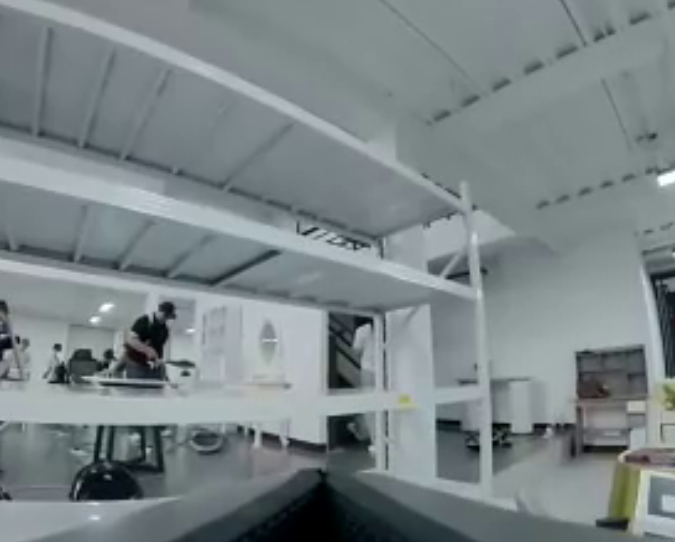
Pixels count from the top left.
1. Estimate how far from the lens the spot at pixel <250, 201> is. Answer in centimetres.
Around 158.6 centimetres.
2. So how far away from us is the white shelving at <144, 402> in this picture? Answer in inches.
Around 24.6 inches.
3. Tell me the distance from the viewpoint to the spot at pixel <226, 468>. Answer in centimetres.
Around 273.0 centimetres.
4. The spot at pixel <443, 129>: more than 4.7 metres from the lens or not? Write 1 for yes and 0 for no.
0
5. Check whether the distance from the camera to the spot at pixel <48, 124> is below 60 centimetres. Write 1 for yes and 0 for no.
0
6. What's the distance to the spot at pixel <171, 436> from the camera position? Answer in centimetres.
Around 368.8 centimetres.
